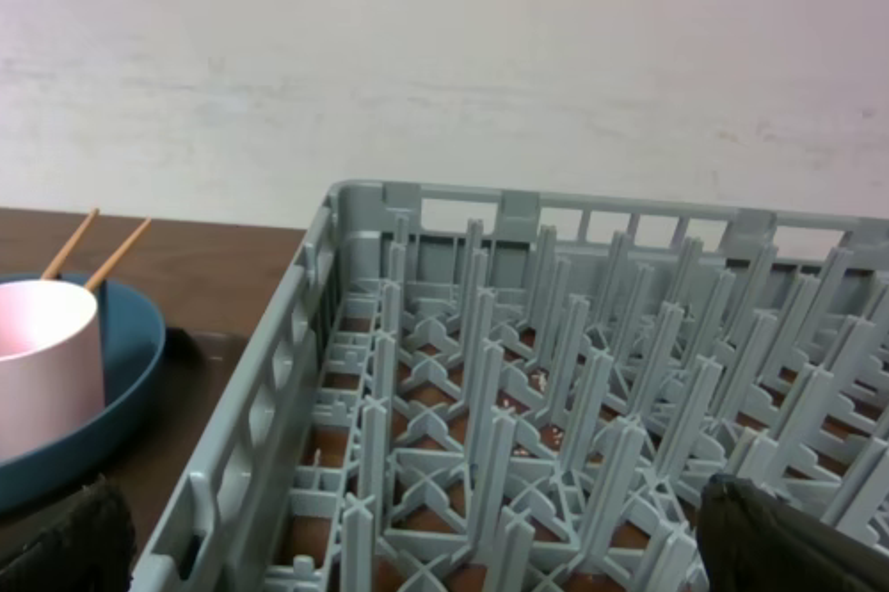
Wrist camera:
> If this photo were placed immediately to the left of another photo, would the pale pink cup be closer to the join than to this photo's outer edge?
no
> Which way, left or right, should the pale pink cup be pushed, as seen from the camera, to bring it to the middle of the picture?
right
